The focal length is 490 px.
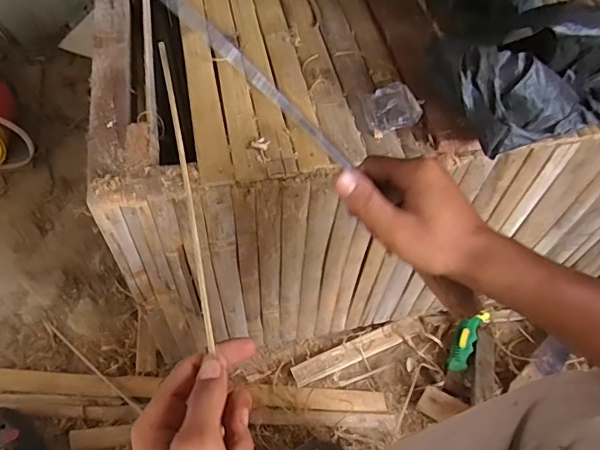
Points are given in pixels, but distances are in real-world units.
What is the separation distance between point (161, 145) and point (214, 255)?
5.37 inches

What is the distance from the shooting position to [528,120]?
49.1cm

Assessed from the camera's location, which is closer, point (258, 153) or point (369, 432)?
point (258, 153)

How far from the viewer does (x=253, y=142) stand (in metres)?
0.508

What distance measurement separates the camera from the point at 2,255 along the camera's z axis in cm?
88.1

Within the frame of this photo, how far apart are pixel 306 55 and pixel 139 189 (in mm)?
263

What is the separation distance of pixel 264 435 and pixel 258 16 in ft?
1.979

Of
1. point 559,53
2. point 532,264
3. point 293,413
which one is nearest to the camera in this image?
point 532,264

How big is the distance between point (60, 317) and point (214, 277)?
0.394 metres

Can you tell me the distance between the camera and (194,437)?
241 mm

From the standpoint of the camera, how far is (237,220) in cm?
52.9

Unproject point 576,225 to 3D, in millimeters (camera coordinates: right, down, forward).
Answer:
(381, 3, 701)

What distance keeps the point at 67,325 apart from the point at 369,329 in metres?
0.523

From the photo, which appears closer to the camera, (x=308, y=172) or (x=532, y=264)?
(x=532, y=264)

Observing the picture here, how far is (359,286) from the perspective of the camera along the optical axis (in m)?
0.723

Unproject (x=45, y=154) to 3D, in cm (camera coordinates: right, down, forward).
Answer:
(-53.3, -14.3, 101.4)

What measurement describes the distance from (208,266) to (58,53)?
95.8cm

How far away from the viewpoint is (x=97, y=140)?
51.1cm

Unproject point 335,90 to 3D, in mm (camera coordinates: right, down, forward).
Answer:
(37, -149, 566)

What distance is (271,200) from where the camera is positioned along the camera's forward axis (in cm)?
51.0

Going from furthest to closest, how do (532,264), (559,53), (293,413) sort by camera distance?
1. (293,413)
2. (559,53)
3. (532,264)

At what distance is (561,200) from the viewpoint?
2.104 ft
